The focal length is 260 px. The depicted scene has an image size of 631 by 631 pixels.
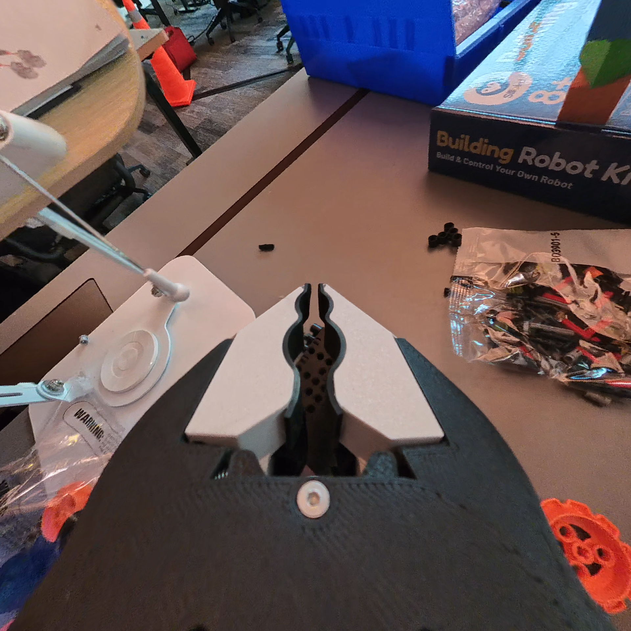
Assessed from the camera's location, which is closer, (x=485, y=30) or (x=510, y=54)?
(x=510, y=54)

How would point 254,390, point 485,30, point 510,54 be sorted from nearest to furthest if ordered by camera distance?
point 254,390
point 510,54
point 485,30

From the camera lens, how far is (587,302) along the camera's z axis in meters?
0.169

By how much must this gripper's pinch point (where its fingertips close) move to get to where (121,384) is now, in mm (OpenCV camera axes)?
(-176, 78, 88)

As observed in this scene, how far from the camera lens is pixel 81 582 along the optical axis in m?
0.040

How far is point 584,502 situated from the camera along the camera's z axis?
13.5cm

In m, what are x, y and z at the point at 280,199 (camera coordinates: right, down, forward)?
(-0.042, -0.138, 0.315)

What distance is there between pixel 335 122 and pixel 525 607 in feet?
1.440

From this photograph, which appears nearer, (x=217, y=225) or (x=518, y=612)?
(x=518, y=612)

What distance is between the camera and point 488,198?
0.234m

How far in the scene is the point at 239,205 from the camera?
1.094ft

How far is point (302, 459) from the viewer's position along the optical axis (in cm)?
15.4

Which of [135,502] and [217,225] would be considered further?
[217,225]

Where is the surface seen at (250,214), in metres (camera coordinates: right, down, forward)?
(-0.078, -0.122, 0.319)

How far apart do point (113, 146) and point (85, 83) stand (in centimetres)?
2.5

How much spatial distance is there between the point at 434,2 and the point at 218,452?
37.6 cm

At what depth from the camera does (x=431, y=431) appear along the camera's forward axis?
6.5 centimetres

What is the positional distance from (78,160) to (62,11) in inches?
2.28

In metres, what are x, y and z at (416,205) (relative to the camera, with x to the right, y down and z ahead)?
(0.097, -0.105, 0.253)

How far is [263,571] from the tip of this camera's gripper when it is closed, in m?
0.124

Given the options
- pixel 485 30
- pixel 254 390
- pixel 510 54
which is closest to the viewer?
pixel 254 390

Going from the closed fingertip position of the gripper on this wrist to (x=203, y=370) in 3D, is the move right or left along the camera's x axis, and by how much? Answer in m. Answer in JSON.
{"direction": "left", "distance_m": 0.035}

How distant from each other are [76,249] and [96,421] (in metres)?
2.251

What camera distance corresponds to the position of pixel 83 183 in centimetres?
97.9

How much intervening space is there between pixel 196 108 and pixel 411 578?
10.540 ft

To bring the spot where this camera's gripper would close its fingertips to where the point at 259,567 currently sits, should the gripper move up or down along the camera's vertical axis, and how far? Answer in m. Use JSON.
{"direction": "down", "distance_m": 0.055}

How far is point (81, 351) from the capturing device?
286mm
